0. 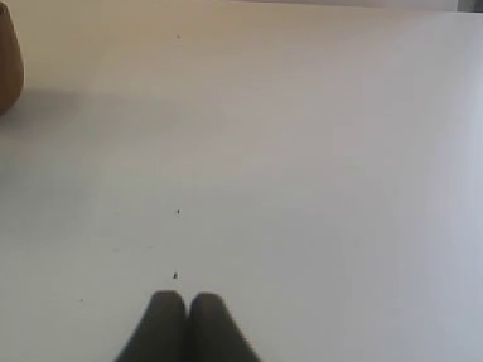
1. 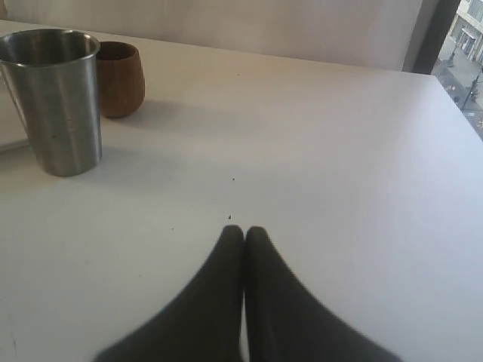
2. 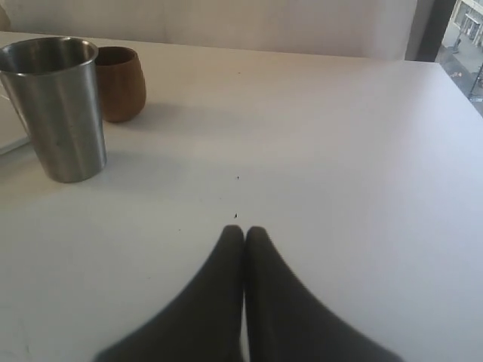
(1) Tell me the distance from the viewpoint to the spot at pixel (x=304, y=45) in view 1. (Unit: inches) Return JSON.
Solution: {"result_in": 26.8}
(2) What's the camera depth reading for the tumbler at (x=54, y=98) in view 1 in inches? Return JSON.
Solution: {"result_in": 12.0}
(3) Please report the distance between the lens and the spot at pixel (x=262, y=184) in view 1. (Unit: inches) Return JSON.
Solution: {"result_in": 15.0}
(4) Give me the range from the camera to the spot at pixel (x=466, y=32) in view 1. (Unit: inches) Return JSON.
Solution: {"result_in": 103.1}
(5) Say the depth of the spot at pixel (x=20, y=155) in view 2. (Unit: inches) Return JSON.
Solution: {"result_in": 15.7}
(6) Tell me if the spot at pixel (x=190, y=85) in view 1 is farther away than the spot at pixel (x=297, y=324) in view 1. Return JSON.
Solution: {"result": true}
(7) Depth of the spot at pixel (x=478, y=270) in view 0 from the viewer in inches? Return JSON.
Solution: {"result_in": 14.2}
